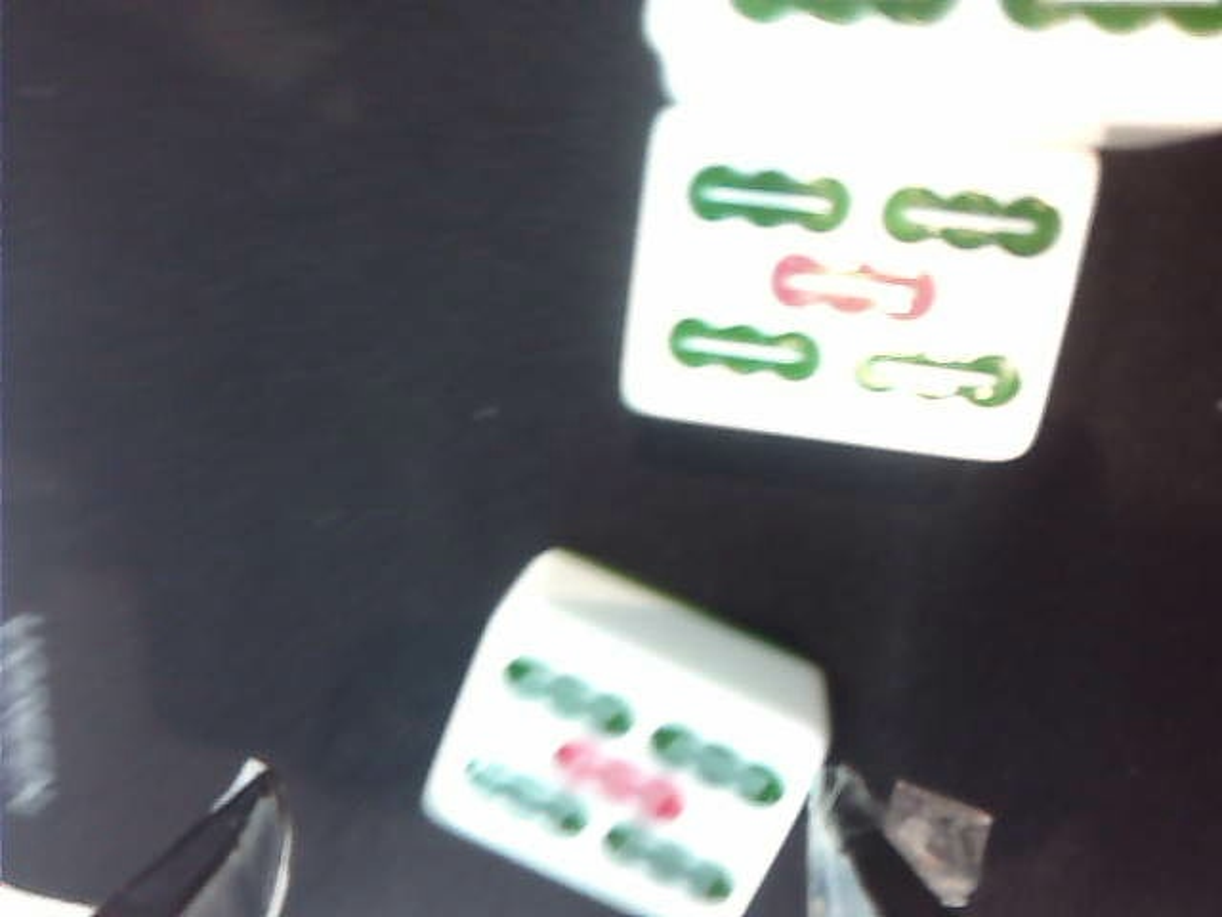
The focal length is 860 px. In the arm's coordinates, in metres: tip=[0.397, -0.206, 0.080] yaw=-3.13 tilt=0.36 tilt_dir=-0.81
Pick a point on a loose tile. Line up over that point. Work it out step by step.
Loose tile: at (627, 751)
Spot straight below the gripper: (584, 733)
Gap right in the picture ≈ 0.006 m
Gap up in the picture ≈ -0.002 m
Picture right, in the arm's axes = (cos(yaw), sin(yaw)) = (cos(-3.13), sin(-3.13)) = (-1.000, -0.012)
Picture up, in the arm's axes = (-sin(yaw), cos(yaw)) = (0.012, -1.000)
Move = gap right · picture right + gap up · picture up = 0.006 · (-1.000, -0.012) + (-0.002) · (0.012, -1.000) = (-0.006, 0.002) m
Goal = tip + move = (0.397, -0.206) + (-0.006, 0.002) = (0.391, -0.204) m
Distance to move = √((-0.006)² + 0.002²) = 0.006 m
Lined up before the move (within 0.02 m)? 0.006 < 0.02, so yes
